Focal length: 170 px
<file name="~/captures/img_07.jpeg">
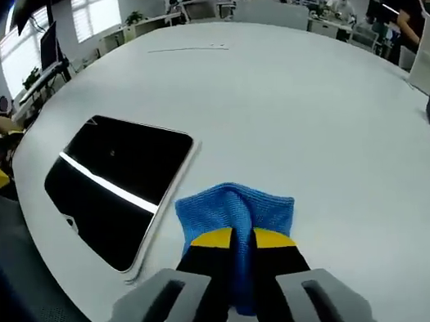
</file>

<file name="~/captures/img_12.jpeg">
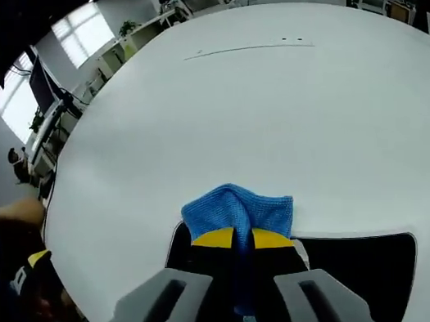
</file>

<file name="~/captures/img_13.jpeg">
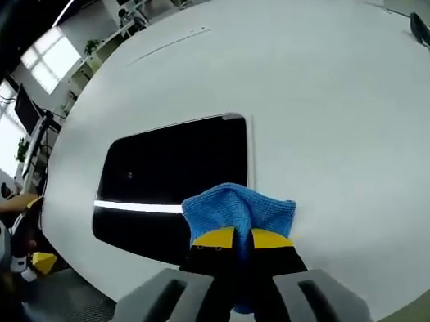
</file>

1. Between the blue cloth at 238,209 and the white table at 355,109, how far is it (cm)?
16.9
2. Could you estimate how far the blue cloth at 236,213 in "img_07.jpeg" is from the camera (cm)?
10.9
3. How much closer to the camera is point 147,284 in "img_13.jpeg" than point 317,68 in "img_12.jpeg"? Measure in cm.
15.3
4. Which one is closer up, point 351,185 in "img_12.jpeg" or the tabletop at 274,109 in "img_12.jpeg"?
point 351,185 in "img_12.jpeg"
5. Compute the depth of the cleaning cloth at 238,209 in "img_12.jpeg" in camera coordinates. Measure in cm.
11.1
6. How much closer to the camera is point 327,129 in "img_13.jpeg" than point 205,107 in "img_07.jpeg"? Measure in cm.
8.4
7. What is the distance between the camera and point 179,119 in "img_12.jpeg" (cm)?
23.8
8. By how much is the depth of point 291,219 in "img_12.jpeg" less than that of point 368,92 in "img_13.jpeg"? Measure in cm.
2.8
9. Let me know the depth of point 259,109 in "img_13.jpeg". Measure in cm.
18.4
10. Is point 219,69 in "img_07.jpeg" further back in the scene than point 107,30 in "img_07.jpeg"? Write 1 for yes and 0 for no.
0
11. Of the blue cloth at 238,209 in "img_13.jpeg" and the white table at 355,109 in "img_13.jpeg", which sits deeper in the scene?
white table
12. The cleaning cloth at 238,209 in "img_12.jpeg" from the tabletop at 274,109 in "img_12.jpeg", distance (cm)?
13.2
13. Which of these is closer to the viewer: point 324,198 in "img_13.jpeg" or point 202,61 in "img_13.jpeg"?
point 324,198 in "img_13.jpeg"
